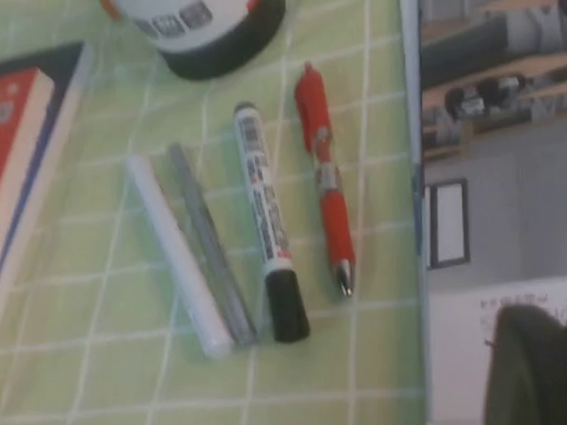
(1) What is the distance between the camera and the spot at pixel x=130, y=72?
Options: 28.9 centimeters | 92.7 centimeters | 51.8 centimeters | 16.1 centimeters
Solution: 51.8 centimeters
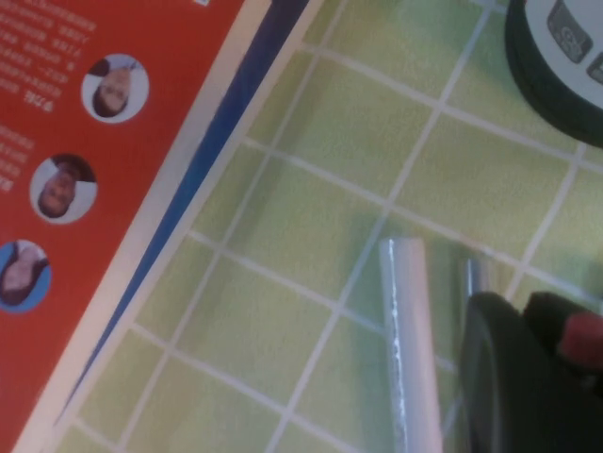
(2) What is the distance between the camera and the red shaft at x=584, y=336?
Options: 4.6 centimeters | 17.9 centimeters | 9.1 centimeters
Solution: 9.1 centimeters
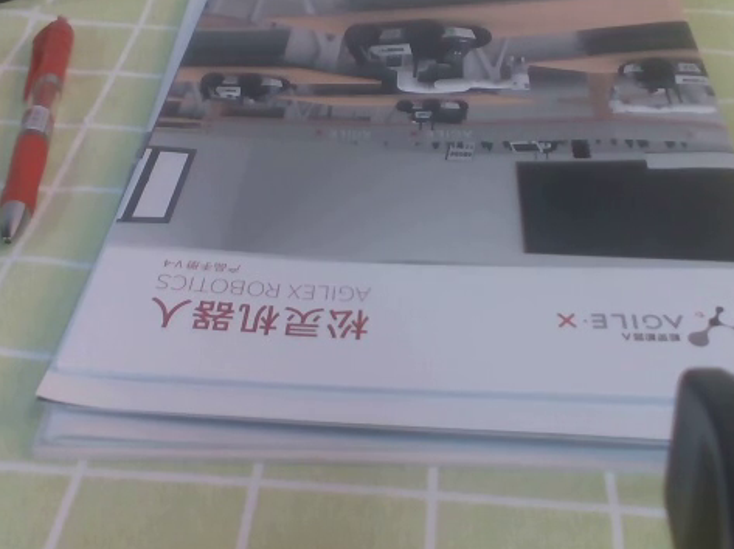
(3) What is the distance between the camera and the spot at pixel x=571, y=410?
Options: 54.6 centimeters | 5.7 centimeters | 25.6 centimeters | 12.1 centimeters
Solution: 25.6 centimeters
